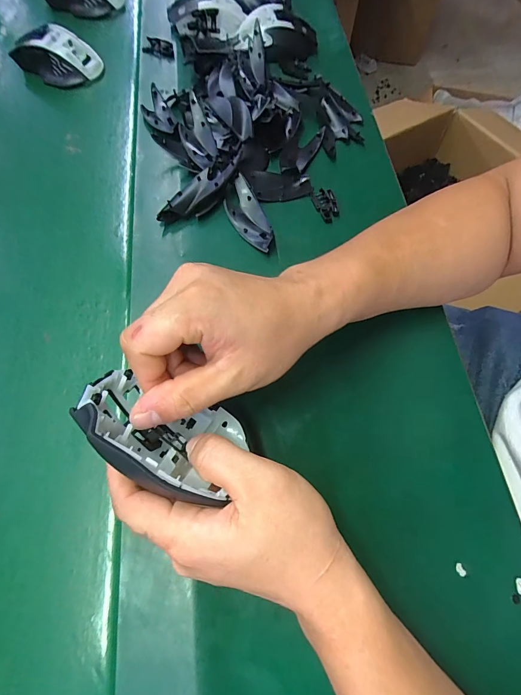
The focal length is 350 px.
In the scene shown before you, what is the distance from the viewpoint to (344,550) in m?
0.20

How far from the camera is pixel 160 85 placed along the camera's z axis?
446 mm

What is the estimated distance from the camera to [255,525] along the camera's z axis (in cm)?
18.0

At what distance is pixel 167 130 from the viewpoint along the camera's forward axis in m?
0.40

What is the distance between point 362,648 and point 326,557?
45 millimetres

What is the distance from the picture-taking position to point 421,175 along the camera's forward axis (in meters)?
1.03

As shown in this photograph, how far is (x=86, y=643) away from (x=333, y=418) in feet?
0.77

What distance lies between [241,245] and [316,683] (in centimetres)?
35.5

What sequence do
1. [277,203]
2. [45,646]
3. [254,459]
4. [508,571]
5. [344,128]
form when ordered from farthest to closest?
[344,128] > [277,203] > [508,571] > [45,646] > [254,459]

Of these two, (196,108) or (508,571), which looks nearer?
(508,571)

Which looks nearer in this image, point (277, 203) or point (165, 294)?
point (165, 294)

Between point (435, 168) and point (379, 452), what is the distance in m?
1.04

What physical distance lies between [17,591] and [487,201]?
0.46m

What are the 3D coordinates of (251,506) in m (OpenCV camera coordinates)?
(-0.005, 0.085, 0.183)

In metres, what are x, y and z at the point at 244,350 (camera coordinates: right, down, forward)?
(-0.009, 0.002, 0.207)

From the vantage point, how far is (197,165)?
15.16 inches

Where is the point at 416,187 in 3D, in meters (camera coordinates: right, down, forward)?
(0.439, -0.447, 1.018)

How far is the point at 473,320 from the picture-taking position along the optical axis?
0.46 m

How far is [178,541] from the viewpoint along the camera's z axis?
0.18 meters

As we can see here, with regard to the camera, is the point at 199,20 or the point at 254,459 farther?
the point at 199,20

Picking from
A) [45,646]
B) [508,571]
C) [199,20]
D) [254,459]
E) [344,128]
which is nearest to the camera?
[254,459]

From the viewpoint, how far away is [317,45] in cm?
50.2

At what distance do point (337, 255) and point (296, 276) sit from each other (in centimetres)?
4.1
